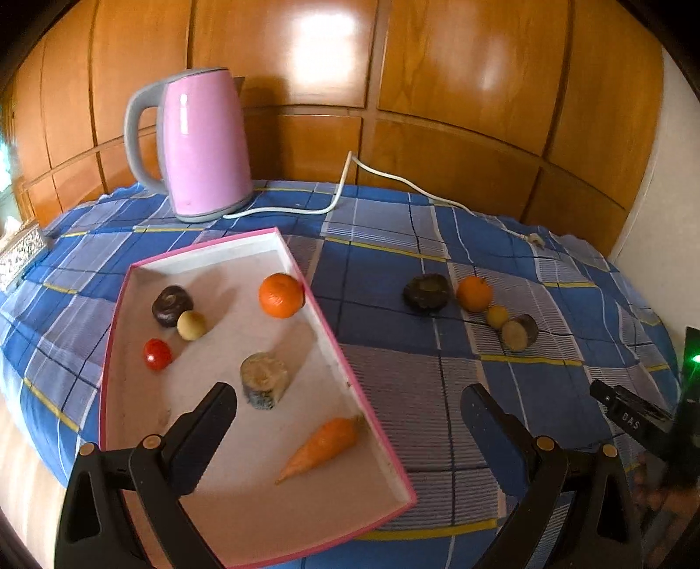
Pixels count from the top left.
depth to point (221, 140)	30.3 cm
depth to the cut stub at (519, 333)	23.0 cm
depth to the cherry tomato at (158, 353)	17.5 cm
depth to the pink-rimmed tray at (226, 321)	22.9 cm
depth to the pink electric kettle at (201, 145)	28.8 cm
